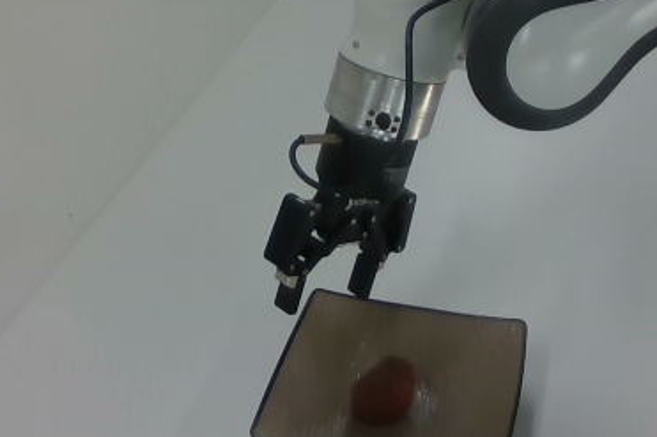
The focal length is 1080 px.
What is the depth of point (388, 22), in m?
0.793
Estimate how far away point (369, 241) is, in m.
0.925
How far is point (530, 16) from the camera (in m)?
0.707
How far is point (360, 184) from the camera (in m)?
0.848
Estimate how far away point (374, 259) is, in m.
0.943
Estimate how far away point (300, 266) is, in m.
0.871
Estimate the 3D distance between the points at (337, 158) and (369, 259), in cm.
13.1
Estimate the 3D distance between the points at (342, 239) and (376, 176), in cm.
6.6
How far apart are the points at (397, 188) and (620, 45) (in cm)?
21.7
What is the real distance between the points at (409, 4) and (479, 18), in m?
0.054
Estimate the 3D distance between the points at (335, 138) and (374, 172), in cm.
4.1
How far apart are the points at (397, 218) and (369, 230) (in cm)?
4.2
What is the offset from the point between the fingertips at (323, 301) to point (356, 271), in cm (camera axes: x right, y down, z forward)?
3.1, -2.5, 2.5
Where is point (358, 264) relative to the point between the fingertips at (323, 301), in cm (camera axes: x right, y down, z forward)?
3.3, -3.1, 2.3
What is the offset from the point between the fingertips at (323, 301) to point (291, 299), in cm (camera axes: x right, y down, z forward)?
-2.9, -0.4, -4.3
